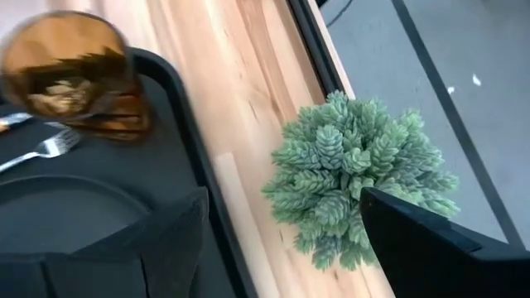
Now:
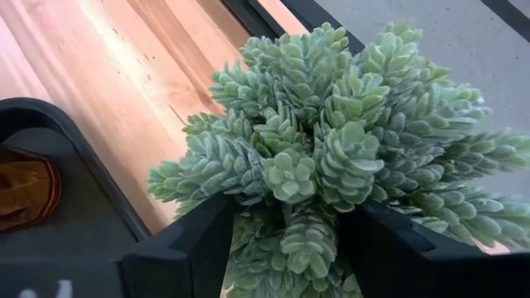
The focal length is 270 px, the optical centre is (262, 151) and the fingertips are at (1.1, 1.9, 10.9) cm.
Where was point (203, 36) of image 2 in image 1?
[285, 62]
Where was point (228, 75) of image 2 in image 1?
[335, 108]
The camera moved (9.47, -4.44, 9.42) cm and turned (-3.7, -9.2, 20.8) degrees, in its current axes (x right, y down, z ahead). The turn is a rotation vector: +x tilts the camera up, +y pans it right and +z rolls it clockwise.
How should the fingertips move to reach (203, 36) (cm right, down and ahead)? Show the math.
Match in image 1: (285, 62)
Lens distortion: small
Corrected for the turn = (285, 62) rotated by (3.7, 9.2, -20.8) degrees = (292, 30)
Parallax in x = 292 - 203 = 89 px
Pixels from centre = 292 - 262 = 30 px
Depth = (focal length · move right - pixels from centre · move ahead) / parallax = (270 · 9.47 - 30 · 9.42) / 89 = (2556.9 - 282.6) / 89 = 2274.3 / 89 = 25.6 cm
Right of the camera = (x - centre x) · depth / focal length = (203 - 262) · 25.6 / 270 = -5.6 cm
Down from the camera = (y - centre y) · depth / focal length = (36 - 151) · 25.6 / 270 = -10.9 cm
Offset = (right, down, depth) - fingertips = (-5.6, -10.9, 25.6) - (1.1, 1.9, 10.9) = (-6.7, -12.8, 14.7) cm
Is that point where the fingertips would close? no
